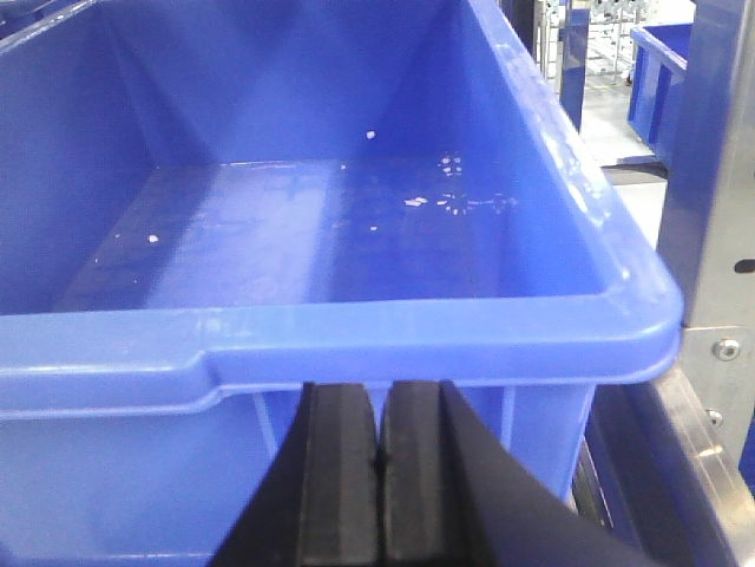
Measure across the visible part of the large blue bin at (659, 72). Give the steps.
Actual size ≈ 20.8 cm
Opposite edges: (657, 157), (661, 26)
Size in pixels = √((661 − 657)² + (157 − 26)²) = 131 px
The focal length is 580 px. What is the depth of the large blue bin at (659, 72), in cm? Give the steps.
Distance from the camera = focal length × actual size ÷ size in pixels = 580 × 20.8 ÷ 131 = 92.1 cm
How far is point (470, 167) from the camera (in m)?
0.490
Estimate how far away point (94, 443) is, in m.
0.172
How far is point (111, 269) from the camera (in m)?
0.461
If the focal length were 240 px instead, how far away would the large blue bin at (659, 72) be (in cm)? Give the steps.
Distance from the camera = focal length × actual size ÷ size in pixels = 240 × 20.8 ÷ 131 = 38.1 cm
